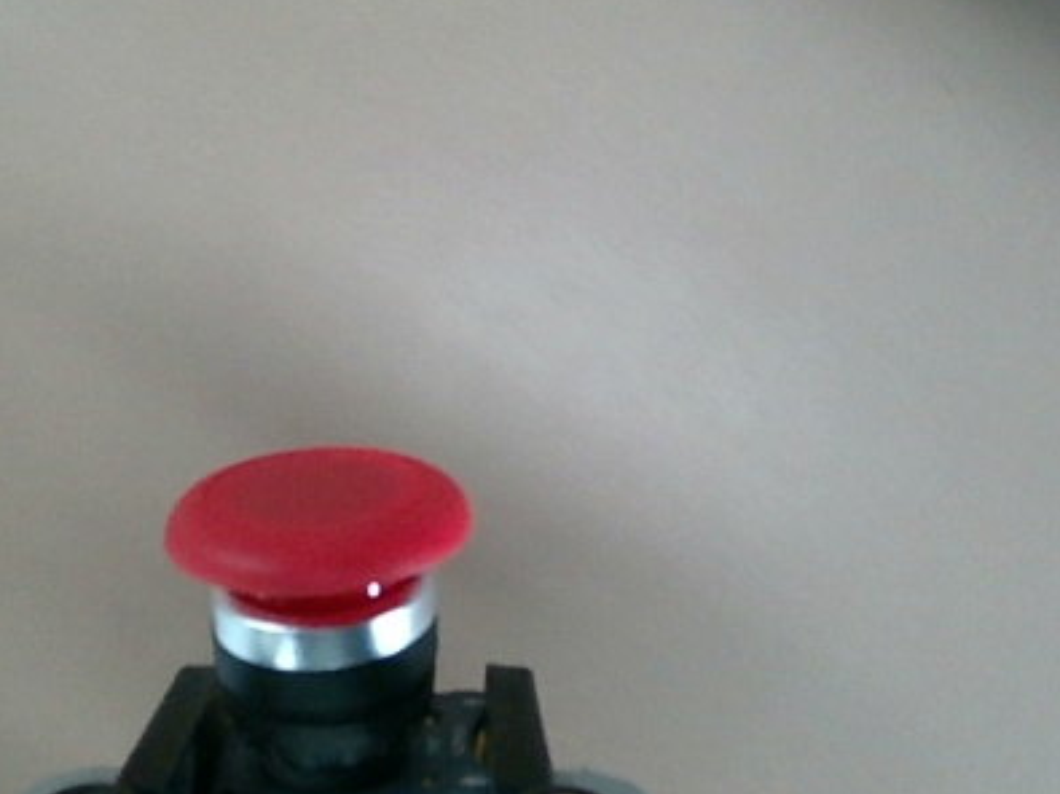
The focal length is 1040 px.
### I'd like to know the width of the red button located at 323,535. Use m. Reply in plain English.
The real width of the red button located at 323,535 is roughly 0.038 metres.

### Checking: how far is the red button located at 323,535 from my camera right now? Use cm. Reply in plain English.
The distance from the camera to the red button located at 323,535 is 12.7 centimetres.

